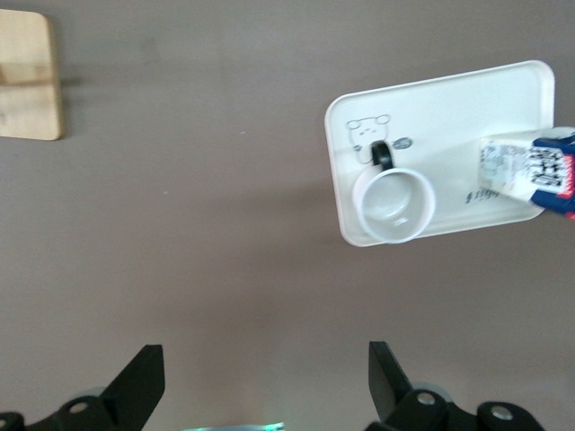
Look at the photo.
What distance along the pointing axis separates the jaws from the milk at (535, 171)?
roughly 241 millimeters

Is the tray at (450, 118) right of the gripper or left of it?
right

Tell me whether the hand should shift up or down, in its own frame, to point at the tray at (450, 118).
up

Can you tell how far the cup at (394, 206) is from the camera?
roughly 513 millimeters

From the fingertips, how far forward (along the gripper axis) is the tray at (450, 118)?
roughly 330 millimeters

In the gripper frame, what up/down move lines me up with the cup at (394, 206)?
up: 51 millimeters

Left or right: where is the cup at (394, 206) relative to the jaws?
right

